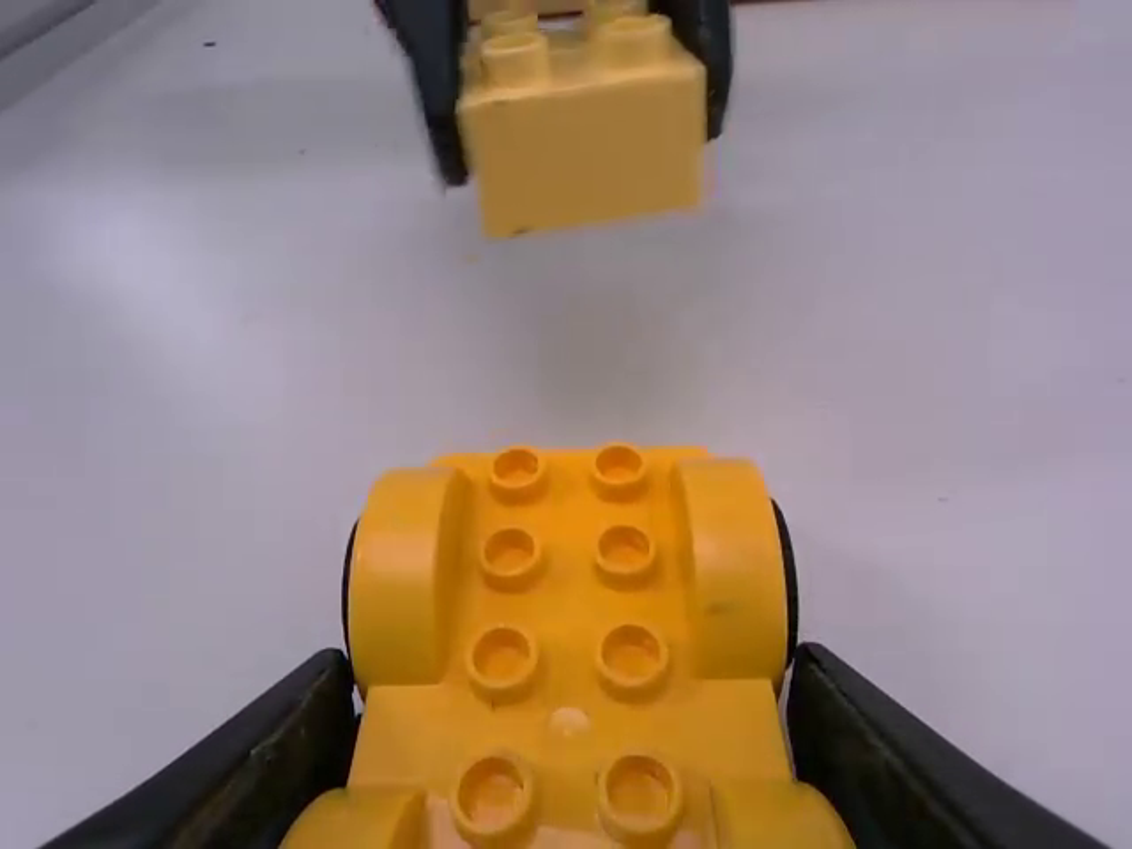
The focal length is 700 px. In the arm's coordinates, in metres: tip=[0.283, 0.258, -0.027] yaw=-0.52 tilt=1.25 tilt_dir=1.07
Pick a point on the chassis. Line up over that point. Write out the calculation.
Chassis: at (566, 600)
Where the gripper would land: (573, 686)
Error right in the image ≈ 0.000 m
Error up in the image ≈ 0.007 m
Image right, in the arm's axes = (cos(yaw), sin(yaw)) = (cos(-0.52), sin(-0.52)) = (0.868, -0.497)
Image up, in the arm's axes = (-sin(yaw), cos(yaw)) = (0.497, 0.868)
Move = error right * image right + error up * image up = 0.000 * (0.868, -0.497) + 0.007 * (0.497, 0.868) = (0.003, 0.006) m
New position = tip + move = (0.283, 0.258) + (0.003, 0.006) = (0.286, 0.264) m
Length of the move = sqrt(0.003^2 + 0.006^2) = 0.007 m
Lined up to begin with (within 0.02 m)? 0.007 < 0.02, so yes
